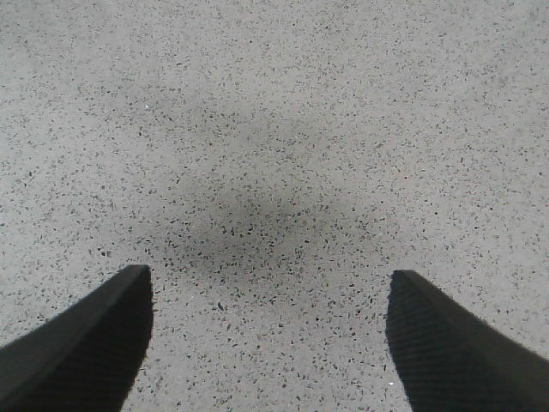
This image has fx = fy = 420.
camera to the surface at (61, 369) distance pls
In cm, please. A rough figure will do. 7 cm
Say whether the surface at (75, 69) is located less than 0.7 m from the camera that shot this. yes
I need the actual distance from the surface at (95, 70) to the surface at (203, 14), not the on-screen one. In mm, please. 104 mm
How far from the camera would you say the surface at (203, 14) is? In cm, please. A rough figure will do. 37 cm
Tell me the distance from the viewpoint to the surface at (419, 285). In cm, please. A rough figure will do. 10 cm
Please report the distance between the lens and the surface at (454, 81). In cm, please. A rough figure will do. 35 cm
